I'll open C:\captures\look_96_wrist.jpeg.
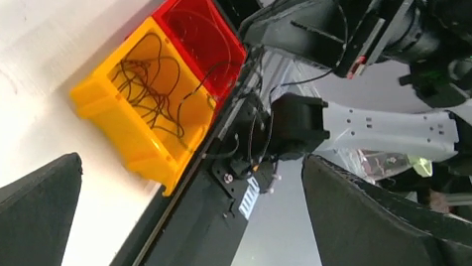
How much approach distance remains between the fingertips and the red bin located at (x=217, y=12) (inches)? 15.3 in.
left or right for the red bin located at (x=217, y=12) Right.
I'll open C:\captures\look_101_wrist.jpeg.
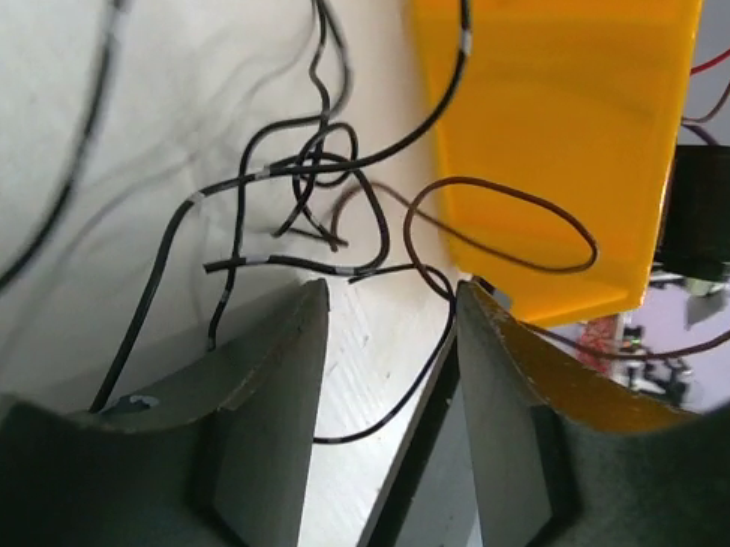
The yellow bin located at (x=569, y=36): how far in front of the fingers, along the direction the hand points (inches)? 2.3 in.
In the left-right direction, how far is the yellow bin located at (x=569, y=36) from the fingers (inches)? Right by 2.0 in.
